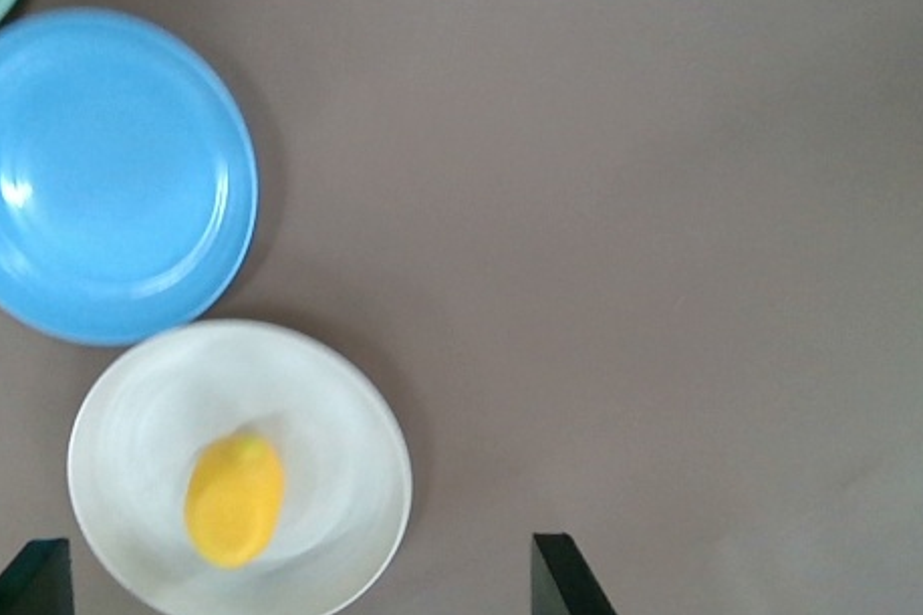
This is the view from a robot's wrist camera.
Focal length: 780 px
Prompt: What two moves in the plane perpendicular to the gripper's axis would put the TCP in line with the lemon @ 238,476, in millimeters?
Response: left: 56 millimeters; down: 102 millimeters

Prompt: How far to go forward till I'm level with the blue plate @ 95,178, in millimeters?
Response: 333 millimeters

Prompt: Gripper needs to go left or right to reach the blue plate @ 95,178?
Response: left

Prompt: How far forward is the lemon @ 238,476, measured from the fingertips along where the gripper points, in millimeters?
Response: 298 millimeters

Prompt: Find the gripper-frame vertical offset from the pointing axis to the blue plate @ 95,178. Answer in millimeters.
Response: up: 77 millimeters

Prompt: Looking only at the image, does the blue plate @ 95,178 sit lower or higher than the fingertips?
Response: higher

